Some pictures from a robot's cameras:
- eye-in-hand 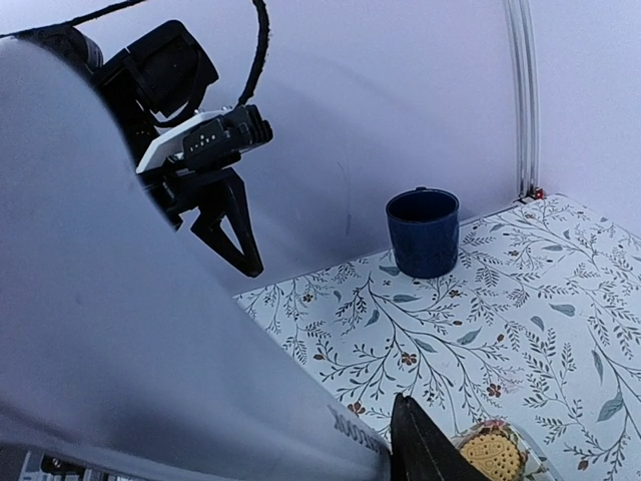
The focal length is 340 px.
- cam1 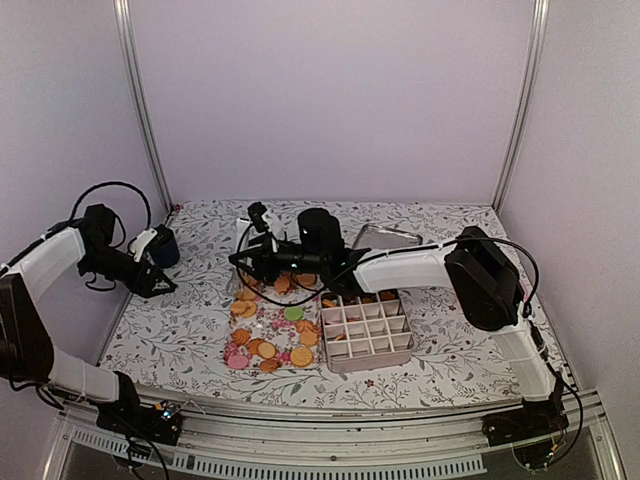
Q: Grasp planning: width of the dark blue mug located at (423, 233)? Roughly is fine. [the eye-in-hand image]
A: 83 millimetres.
